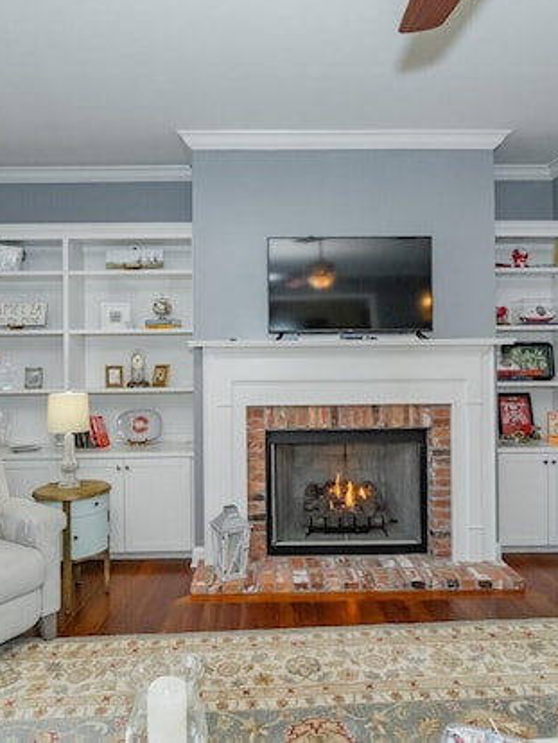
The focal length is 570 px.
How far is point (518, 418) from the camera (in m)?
4.223
